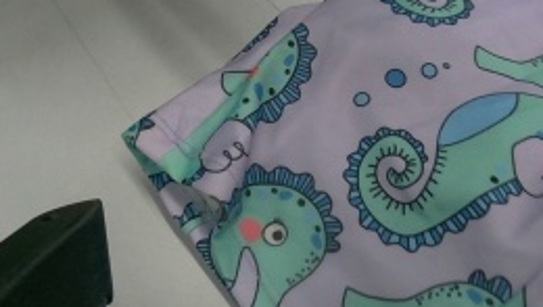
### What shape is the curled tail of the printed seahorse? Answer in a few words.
a spiral

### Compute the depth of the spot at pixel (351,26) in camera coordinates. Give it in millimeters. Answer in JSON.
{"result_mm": 190}

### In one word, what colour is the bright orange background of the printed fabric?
Lavender

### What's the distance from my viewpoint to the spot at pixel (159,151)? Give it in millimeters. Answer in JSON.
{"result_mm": 169}

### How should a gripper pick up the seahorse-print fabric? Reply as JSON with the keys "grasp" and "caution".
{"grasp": "pinch a raised fold or a loose edge and lift slowly", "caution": "avoid tugging hard, as the cloth may stretch or slip"}

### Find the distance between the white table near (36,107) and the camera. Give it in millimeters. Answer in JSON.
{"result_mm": 229}

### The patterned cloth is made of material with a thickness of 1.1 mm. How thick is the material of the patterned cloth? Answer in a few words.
1.1 mm

